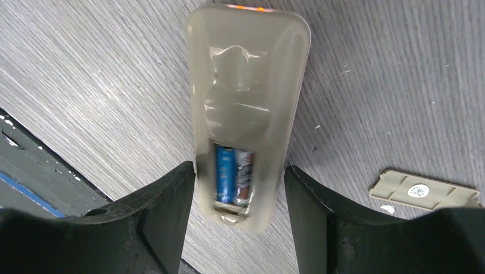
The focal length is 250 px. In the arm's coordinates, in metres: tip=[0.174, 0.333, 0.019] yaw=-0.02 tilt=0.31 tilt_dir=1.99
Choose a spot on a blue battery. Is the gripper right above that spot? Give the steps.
Blue battery: pixel (224, 174)
Spot straight below the gripper: (238, 165)
Error right in the picture: about -0.005 m
Error up in the picture: about 0.007 m, after correcting for the viewing angle (in raw pixels, the point is below the landing spot)
Picture right, in the arm's axes = (cos(yaw), sin(yaw)) = (cos(-0.02), sin(-0.02)) = (1.000, -0.020)
Picture up, in the arm's axes = (-sin(yaw), cos(yaw)) = (0.020, 1.000)
Move = error right * picture right + error up * picture up = -0.005 * (1.000, -0.020) + 0.007 * (0.020, 1.000) = (-0.005, 0.007) m
Goal = tip + move = (0.174, 0.333) + (-0.005, 0.007) = (0.169, 0.340) m
Distance to move = sqrt((-0.005)^2 + 0.007^2) = 0.009 m
Lined up (within 0.02 m)? 0.009 < 0.02, so yes
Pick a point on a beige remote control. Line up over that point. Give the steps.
Beige remote control: pixel (249, 85)
Spot straight below the gripper: (238, 165)
Error right in the picture: about 0.008 m
Error up in the picture: about 0.058 m
Picture right, in the arm's axes = (cos(yaw), sin(yaw)) = (cos(-0.02), sin(-0.02)) = (1.000, -0.020)
Picture up, in the arm's axes = (-sin(yaw), cos(yaw)) = (0.020, 1.000)
Move = error right * picture right + error up * picture up = 0.008 * (1.000, -0.020) + 0.058 * (0.020, 1.000) = (0.009, 0.058) m
Goal = tip + move = (0.174, 0.333) + (0.009, 0.058) = (0.183, 0.391) m
Distance to move = sqrt(0.009^2 + 0.058^2) = 0.059 m
Already lined up (within 0.02 m)? 0.059 >= 0.02, so no
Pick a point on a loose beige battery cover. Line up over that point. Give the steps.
Loose beige battery cover: pixel (423, 191)
Spot straight below the gripper: (238, 165)
Error right in the picture: about 0.111 m
Error up in the picture: about -0.012 m
Picture right, in the arm's axes = (cos(yaw), sin(yaw)) = (cos(-0.02), sin(-0.02)) = (1.000, -0.020)
Picture up, in the arm's axes = (-sin(yaw), cos(yaw)) = (0.020, 1.000)
Move = error right * picture right + error up * picture up = 0.111 * (1.000, -0.020) + (-0.012) * (0.020, 1.000) = (0.111, -0.014) m
Goal = tip + move = (0.174, 0.333) + (0.111, -0.014) = (0.285, 0.319) m
Distance to move = sqrt(0.111^2 + (-0.014)^2) = 0.112 m
Already lined up (within 0.02 m)? 0.112 >= 0.02, so no
